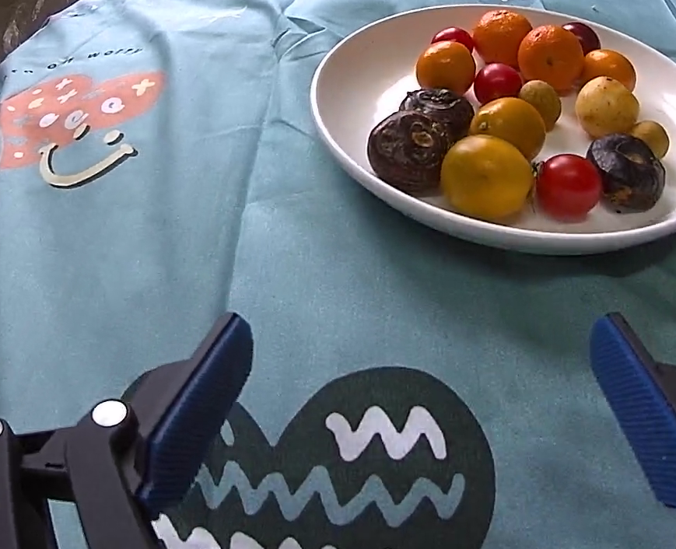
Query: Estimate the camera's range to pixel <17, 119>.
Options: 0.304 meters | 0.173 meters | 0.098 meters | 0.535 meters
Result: 0.304 meters
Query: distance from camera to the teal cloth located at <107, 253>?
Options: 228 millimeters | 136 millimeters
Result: 228 millimeters
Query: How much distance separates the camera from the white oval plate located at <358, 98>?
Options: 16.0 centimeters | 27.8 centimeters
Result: 27.8 centimeters
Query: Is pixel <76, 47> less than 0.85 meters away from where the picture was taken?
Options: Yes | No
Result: Yes
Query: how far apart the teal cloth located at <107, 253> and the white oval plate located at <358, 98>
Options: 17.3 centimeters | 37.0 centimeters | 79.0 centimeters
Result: 17.3 centimeters
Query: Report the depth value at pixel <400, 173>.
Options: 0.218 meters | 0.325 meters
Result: 0.218 meters
